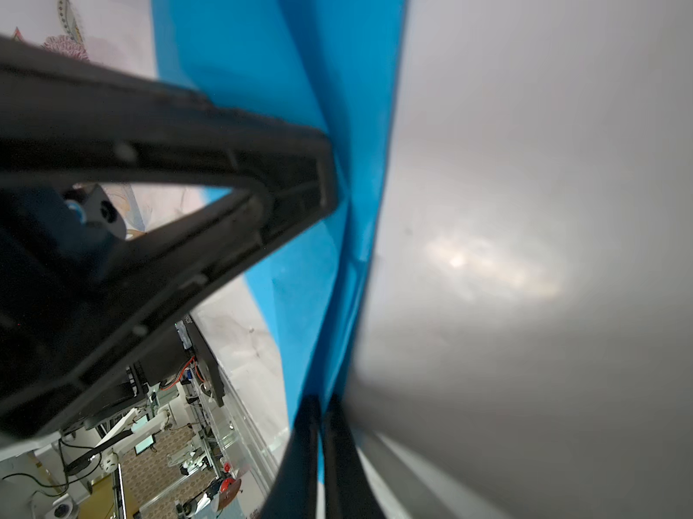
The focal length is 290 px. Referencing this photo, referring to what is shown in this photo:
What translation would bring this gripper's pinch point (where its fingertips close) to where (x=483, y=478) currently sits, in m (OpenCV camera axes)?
(0.035, -0.009, -0.038)

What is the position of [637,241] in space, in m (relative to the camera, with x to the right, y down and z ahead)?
(0.028, -0.002, 0.030)

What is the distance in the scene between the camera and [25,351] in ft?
0.161

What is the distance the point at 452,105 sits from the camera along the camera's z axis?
1.48 inches

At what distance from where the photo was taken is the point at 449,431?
0.198 ft

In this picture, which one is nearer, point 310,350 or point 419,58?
point 419,58

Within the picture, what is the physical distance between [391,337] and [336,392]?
0.131 feet

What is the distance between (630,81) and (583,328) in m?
0.024

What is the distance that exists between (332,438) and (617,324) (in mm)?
63

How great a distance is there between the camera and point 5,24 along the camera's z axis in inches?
14.23

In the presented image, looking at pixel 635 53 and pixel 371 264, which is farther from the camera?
pixel 371 264

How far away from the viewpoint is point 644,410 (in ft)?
0.116

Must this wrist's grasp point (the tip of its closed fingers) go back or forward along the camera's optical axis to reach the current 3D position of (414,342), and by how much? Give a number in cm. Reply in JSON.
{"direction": "back", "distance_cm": 3.7}

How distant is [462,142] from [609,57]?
0.047ft

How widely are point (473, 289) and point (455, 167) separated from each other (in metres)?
0.017

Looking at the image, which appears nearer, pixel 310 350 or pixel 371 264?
pixel 371 264

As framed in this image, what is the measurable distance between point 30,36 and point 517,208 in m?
0.682

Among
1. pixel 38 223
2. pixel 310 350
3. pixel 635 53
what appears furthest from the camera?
pixel 310 350

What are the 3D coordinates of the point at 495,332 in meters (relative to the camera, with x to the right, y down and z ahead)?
(0.022, 0.010, 0.045)

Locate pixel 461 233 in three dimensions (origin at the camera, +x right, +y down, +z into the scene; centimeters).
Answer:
(1.6, -0.4, 4.3)

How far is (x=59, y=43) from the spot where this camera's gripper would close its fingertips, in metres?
0.655

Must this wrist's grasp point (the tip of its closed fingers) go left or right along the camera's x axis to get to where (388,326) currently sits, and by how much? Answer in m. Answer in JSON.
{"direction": "right", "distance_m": 0.019}

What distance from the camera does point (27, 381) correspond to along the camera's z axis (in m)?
0.048

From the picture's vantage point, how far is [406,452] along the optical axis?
0.074 meters

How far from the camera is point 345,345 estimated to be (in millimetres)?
75

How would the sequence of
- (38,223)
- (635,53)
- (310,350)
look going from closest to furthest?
(635,53) < (38,223) < (310,350)

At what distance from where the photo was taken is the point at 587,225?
3.3 cm
